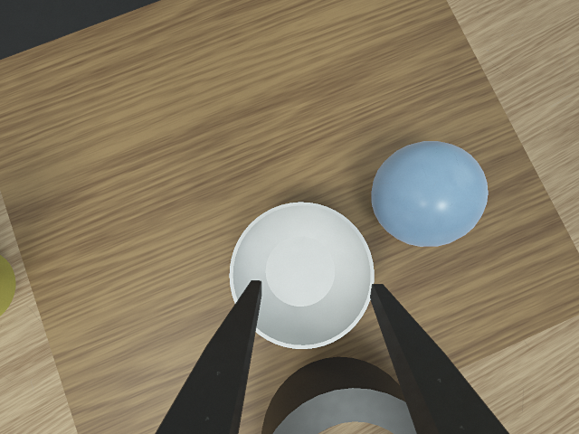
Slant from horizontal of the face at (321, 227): 47°
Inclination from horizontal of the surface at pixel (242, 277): 56°
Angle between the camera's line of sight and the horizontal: 84°
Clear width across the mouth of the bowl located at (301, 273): 9 centimetres
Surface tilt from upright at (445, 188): 81°
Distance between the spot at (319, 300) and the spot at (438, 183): 11 centimetres
